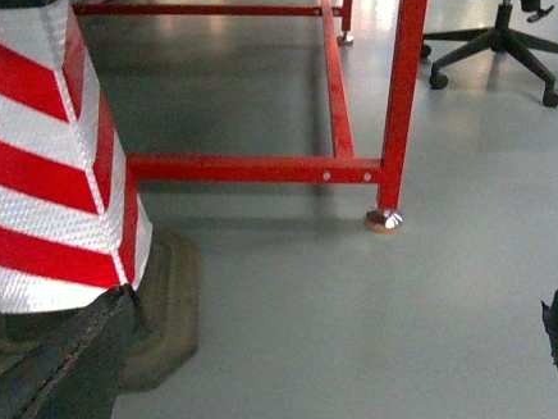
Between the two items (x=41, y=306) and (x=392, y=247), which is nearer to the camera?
(x=41, y=306)

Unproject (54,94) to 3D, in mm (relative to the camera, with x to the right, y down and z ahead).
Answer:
(-275, -142, 626)

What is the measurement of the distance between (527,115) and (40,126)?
1.41 m

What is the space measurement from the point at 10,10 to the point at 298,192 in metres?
0.73

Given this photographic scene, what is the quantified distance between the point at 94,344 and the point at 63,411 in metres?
0.01

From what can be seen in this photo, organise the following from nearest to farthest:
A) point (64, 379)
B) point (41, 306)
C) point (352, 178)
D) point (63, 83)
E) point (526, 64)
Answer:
point (64, 379), point (63, 83), point (41, 306), point (352, 178), point (526, 64)

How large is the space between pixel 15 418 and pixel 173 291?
831 millimetres

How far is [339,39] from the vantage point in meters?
2.21

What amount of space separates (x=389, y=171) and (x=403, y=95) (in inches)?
6.31

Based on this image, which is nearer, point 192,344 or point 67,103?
point 67,103

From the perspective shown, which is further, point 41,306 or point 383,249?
point 383,249

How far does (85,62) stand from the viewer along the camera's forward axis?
70.2 centimetres

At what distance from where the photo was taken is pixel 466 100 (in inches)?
65.36

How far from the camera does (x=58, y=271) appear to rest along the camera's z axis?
730 mm

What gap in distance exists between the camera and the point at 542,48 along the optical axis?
181.2 centimetres

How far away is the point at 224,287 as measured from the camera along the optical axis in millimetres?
936

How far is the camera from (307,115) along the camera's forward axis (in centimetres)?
155.2

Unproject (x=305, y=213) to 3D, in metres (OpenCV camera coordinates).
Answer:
(0.057, 0.008, 1.123)

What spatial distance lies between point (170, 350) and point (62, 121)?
37.2 centimetres

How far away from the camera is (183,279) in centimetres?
91.0

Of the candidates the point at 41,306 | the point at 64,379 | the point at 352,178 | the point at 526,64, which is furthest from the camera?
the point at 526,64

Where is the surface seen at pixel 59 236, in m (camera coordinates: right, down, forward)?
(-0.300, 0.036, 0.708)

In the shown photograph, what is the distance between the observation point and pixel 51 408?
3.06 inches
